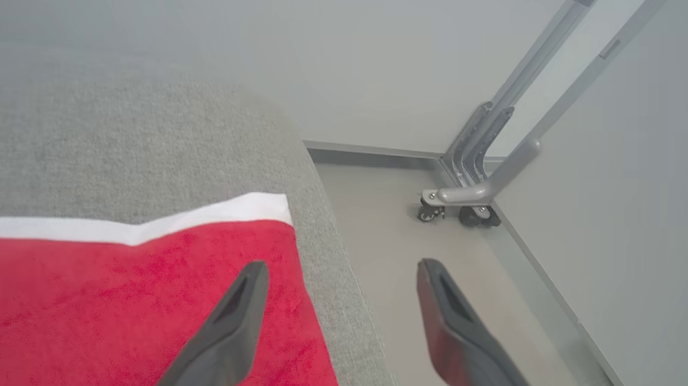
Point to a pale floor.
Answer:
(412, 293)

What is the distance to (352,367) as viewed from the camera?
0.561ft

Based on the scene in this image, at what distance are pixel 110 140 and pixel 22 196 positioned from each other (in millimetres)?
60

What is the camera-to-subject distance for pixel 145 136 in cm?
23.2

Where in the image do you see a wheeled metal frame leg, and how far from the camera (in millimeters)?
(465, 202), 847 millimeters

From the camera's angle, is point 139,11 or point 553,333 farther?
point 553,333

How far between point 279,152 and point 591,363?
0.81 m

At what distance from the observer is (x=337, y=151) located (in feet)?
2.94

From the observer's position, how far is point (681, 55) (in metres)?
0.56

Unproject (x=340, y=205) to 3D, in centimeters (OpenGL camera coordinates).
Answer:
(-0.9, -2.7, -77.9)

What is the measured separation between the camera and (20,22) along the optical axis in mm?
483

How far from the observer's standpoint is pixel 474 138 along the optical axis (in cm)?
92.6

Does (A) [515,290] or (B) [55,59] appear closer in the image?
(B) [55,59]

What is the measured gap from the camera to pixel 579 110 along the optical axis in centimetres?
69.9

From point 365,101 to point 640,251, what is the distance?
1.776 feet

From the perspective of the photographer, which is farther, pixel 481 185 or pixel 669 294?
pixel 481 185

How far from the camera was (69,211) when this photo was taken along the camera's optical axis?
173mm

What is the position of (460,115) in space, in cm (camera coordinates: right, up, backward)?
(26.3, 17.5, -88.0)

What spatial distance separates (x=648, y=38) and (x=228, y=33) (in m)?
0.65
